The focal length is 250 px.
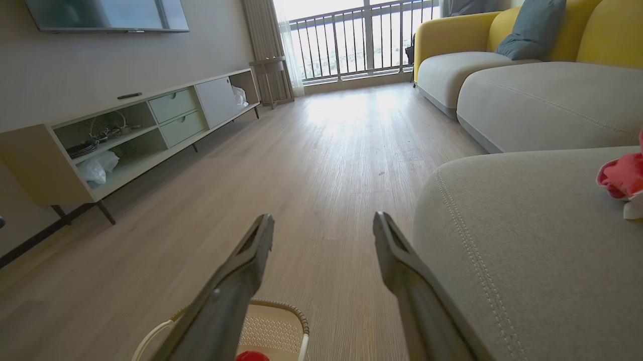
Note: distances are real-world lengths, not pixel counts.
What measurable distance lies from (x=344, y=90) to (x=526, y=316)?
331.7 centimetres

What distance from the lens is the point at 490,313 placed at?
0.246 meters

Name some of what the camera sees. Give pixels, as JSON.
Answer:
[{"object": "window", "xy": [351, 40]}]

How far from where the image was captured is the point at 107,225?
3.927ft

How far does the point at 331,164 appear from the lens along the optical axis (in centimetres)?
136.1

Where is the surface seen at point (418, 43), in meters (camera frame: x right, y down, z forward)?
(0.941, -1.321, 2.392)

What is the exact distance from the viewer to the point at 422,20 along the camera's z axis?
2999 millimetres

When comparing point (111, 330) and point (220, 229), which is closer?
point (111, 330)

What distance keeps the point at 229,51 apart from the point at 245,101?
755 mm

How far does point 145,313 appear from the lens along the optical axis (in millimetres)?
711

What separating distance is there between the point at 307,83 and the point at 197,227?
2.934 metres

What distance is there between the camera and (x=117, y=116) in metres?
1.363

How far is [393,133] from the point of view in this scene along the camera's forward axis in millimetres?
1611

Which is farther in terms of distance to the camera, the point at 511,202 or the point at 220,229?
the point at 220,229

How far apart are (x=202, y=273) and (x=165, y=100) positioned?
114.7cm

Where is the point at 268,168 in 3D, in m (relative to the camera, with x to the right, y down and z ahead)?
(-0.308, -0.070, 1.467)

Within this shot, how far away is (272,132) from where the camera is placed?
212.5cm

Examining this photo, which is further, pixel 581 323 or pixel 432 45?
pixel 432 45
